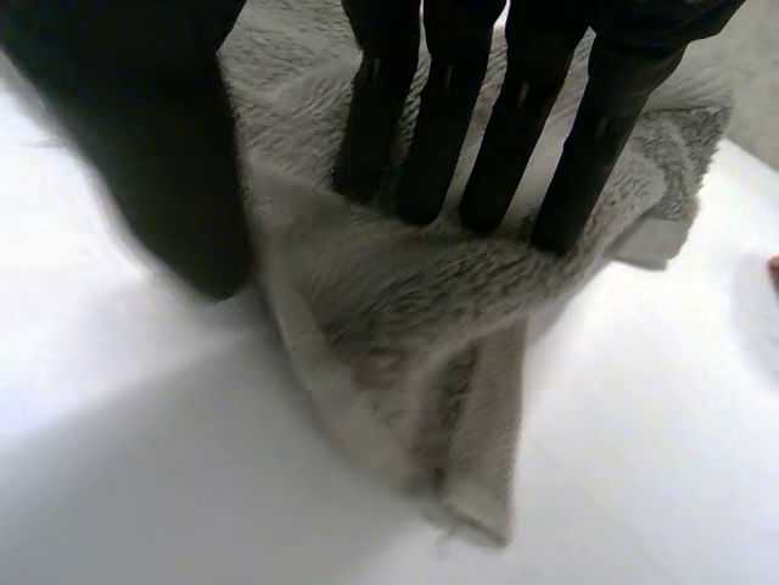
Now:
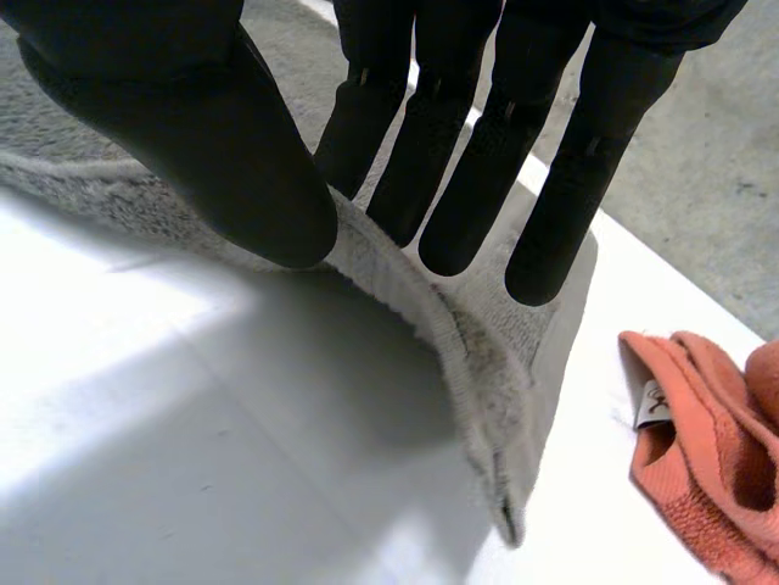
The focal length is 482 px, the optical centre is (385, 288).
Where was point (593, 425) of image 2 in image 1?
[746, 346]
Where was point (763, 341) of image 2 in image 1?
out of view
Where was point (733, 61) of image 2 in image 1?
out of view
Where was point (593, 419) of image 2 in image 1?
[746, 340]
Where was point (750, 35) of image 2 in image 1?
out of view
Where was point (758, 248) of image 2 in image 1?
out of view
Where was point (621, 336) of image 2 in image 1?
[771, 263]
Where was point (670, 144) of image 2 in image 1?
out of view
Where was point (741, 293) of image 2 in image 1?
out of view
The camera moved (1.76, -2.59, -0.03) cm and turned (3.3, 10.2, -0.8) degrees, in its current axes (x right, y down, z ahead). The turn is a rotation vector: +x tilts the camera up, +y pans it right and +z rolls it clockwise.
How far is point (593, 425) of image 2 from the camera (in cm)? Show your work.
In image 1: (746, 346)
Lens distortion: small
Without the rotation = (746, 346) rotated by (-3.3, -10.2, 0.8) degrees = (628, 371)
Disparity in y = 371 - 425 = -54 px
Pixels from centre = 371 - 288 = 83 px
Depth = (focal length * move down - pixels from centre * move ahead) / disparity = (482 * (-2.59) - 83 * (-0.03)) / (-54) = (-1248.38 - (-2.49)) / (-54) = -1245.89 / (-54) = 23.1 cm
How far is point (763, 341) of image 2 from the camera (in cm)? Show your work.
In image 1: out of view, so can't triangulate
Depth: about 52.3 cm
